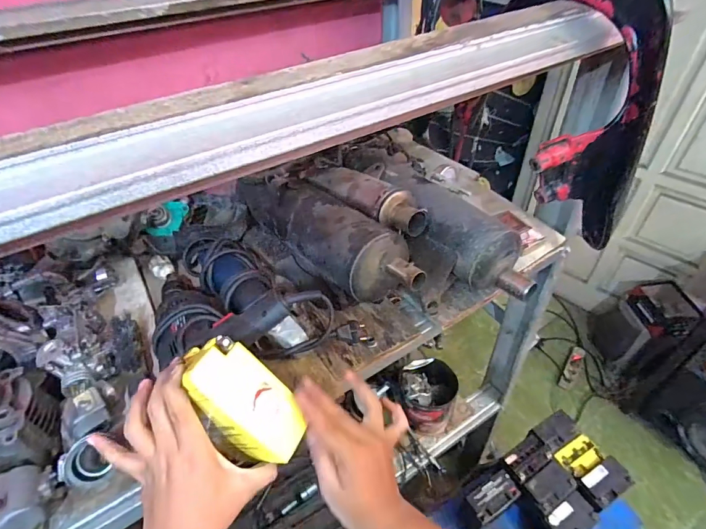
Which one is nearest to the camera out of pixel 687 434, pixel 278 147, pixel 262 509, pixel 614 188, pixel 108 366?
pixel 278 147

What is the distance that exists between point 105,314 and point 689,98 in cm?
173.5

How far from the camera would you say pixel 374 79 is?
1.010ft

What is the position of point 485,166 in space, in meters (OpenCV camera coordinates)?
(0.631, -0.464, 1.881)

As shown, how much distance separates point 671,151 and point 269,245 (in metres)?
1.475

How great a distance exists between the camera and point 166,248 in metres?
0.735

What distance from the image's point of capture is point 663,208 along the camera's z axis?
146.5cm

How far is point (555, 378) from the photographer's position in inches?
64.31

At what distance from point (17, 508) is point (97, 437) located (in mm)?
117

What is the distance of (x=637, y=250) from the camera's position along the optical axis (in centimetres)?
160.5

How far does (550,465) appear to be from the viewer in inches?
35.73

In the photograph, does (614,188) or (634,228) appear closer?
(614,188)

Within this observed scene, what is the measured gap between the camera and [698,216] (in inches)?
55.03

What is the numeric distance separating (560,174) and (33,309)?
75.0 centimetres

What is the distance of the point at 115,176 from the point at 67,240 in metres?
0.534

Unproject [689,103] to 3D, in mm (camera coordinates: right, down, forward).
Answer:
(1091, -524, 1287)

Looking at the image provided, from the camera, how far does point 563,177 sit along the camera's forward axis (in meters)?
0.481

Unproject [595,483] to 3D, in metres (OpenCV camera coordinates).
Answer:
(0.533, 0.480, 0.870)

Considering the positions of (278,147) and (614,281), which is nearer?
(278,147)

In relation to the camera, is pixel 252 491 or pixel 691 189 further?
pixel 691 189

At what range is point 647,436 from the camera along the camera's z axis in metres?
1.446

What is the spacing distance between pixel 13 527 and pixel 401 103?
0.545 meters

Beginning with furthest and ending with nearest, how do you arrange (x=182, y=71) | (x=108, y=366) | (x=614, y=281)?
(x=614, y=281), (x=182, y=71), (x=108, y=366)
